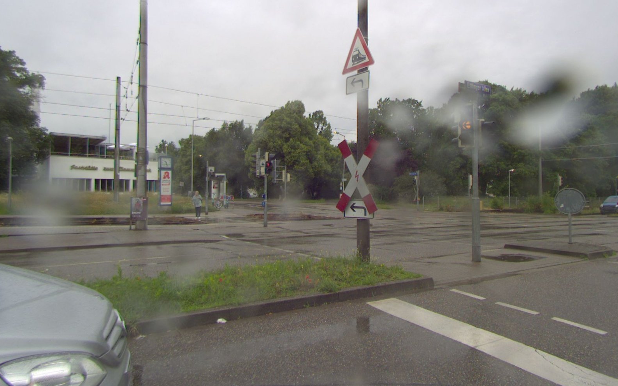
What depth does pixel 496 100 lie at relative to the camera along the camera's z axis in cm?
5197

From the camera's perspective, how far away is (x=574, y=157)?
5853 centimetres

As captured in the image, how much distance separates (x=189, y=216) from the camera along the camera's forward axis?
22.1 meters

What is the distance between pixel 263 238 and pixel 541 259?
11652mm

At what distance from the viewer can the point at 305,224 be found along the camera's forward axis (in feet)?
22.0

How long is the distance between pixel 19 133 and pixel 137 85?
3272 centimetres

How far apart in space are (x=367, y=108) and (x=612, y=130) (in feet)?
139

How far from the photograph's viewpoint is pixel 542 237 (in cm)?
1050

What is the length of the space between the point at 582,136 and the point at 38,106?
86.8 metres

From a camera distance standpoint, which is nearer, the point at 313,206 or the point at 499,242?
the point at 313,206

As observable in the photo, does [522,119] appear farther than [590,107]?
No

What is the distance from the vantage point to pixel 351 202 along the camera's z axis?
6827 mm

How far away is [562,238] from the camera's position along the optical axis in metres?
10.5

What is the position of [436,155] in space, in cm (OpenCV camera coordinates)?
(1733, -499, 5232)

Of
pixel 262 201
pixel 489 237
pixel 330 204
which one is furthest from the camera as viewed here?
pixel 262 201

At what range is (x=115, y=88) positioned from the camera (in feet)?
87.6

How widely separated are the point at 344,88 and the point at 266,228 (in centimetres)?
988

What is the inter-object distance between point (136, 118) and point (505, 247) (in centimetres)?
1352

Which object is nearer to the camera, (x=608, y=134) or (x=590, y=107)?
(x=608, y=134)

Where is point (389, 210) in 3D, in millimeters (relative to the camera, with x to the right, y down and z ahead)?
(1362, 288, 6573)

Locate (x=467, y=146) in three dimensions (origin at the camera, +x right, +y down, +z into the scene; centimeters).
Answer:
(336, -96, 817)

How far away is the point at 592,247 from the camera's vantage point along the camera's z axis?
8967mm

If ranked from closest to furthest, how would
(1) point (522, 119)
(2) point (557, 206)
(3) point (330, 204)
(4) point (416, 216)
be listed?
1. (4) point (416, 216)
2. (3) point (330, 204)
3. (2) point (557, 206)
4. (1) point (522, 119)
